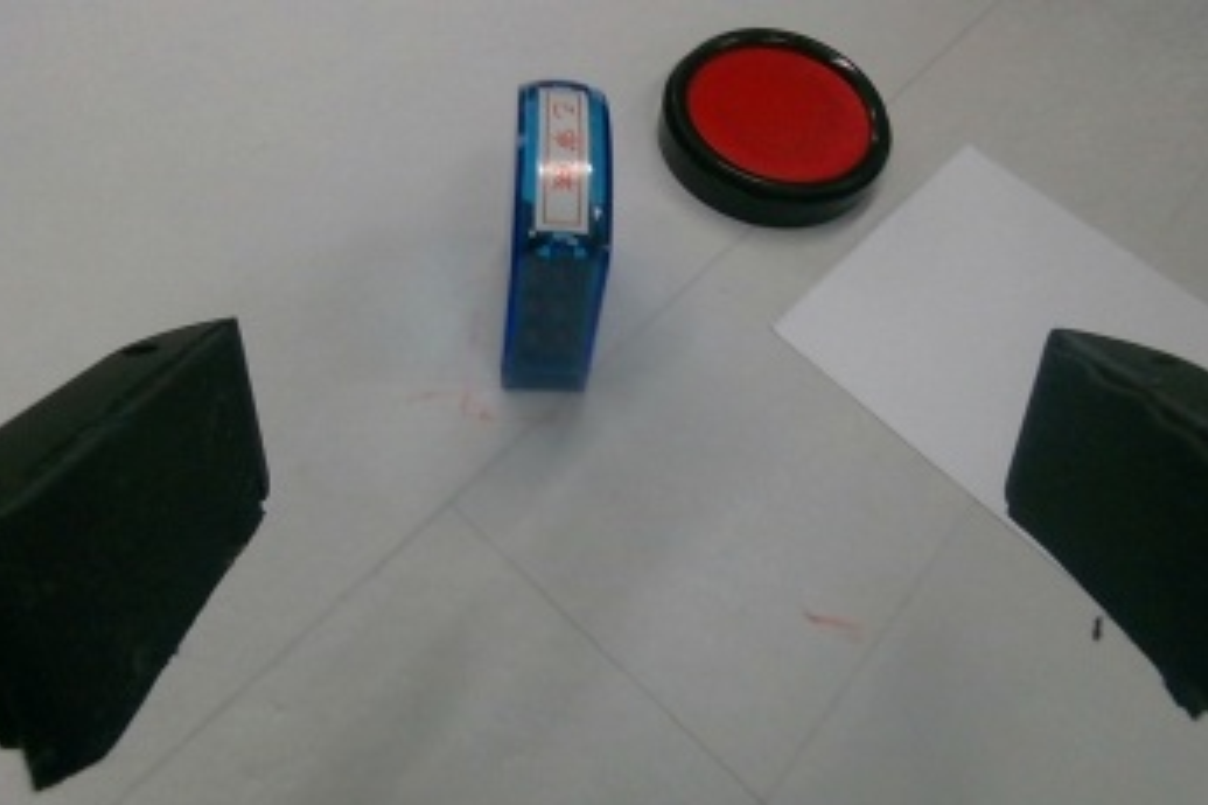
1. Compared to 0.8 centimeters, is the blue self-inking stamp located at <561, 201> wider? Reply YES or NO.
YES
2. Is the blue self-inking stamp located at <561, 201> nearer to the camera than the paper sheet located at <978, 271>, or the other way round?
blue self-inking stamp
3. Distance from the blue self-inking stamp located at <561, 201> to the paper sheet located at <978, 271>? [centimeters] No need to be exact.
14
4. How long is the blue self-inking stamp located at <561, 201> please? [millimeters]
67
